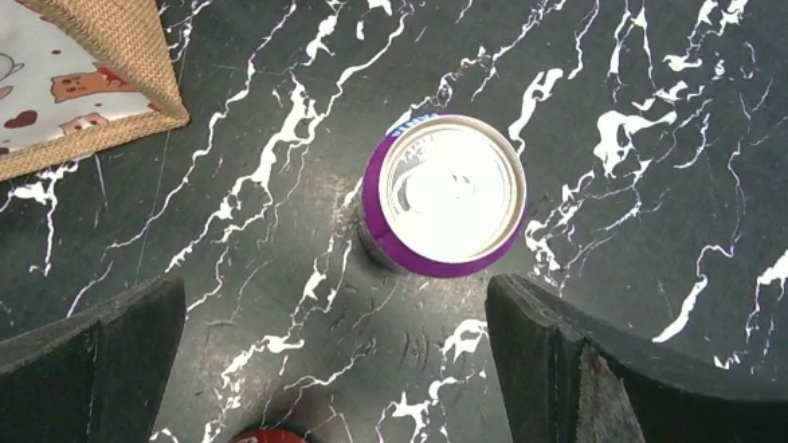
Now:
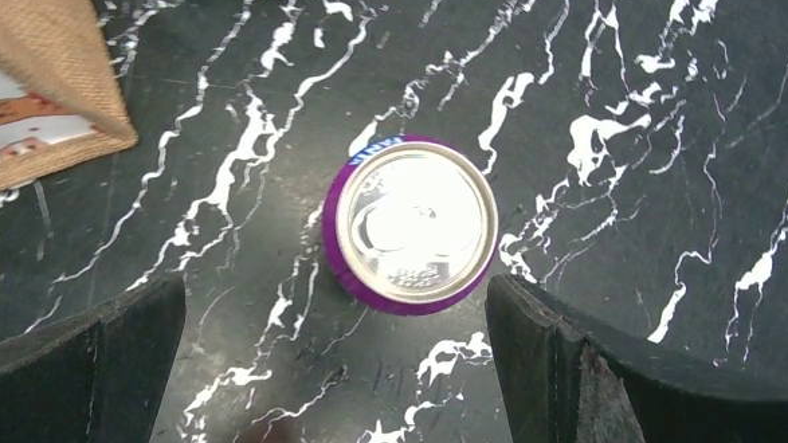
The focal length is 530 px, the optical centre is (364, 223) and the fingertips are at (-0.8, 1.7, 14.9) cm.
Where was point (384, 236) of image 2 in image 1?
[421, 201]
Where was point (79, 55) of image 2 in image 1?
[141, 39]
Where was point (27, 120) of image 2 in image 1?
[94, 95]
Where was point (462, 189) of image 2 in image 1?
[494, 161]
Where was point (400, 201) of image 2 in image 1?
[438, 170]
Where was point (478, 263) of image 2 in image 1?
[506, 229]
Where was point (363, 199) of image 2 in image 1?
[402, 166]
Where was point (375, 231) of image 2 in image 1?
[412, 195]
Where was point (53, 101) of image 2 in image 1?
[120, 77]
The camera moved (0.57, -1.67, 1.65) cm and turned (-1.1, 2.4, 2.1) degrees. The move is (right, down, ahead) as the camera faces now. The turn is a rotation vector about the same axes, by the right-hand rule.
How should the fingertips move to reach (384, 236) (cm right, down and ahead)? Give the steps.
Same point in image 1: (421, 201)
Lens distortion: small
With the camera's turn undone = (421, 201) rotated by (1.1, -2.4, -2.1) degrees = (398, 189)
Parallax in y = 189 - 236 = -47 px
Pixels from centre = 189 - 223 = -34 px
Depth = (focal length * move down - pixels from centre * move ahead) / parallax = (530 * (-1.67) - (-34) * 1.65) / (-47) = (-885.1 - (-56.1)) / (-47) = -829 / (-47) = 17.6 cm
Right of the camera = (x - centre x) * depth / focal length = (384 - 364) * 17.6 / 530 = 0.7 cm
Down from the camera = (y - centre y) * depth / focal length = (236 - 223) * 17.6 / 530 = 0.4 cm
Offset = (right, down, depth) - fingertips = (0.7, 0.4, 17.6) - (-0.8, 1.7, 14.9) = (1.5, -1.3, 2.7) cm
Between the fingers? no
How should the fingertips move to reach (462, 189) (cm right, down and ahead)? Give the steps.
Same point in image 1: (494, 161)
Lens distortion: small
With the camera's turn undone = (494, 161) rotated by (1.1, -2.4, -2.1) degrees = (468, 147)
Parallax in y = 147 - 189 = -42 px
Pixels from centre = 147 - 223 = -76 px
Depth = (focal length * move down - pixels from centre * move ahead) / parallax = (530 * (-1.67) - (-76) * 1.65) / (-42) = (-885.1 - (-125.4)) / (-42) = -759.7 / (-42) = 18.1 cm
Right of the camera = (x - centre x) * depth / focal length = (462 - 364) * 18.1 / 530 = 3.3 cm
Down from the camera = (y - centre y) * depth / focal length = (189 - 223) * 18.1 / 530 = -1.2 cm
Offset = (right, down, depth) - fingertips = (3.3, -1.2, 18.1) - (-0.8, 1.7, 14.9) = (4.1, -2.9, 3.2) cm
Between the fingers? no
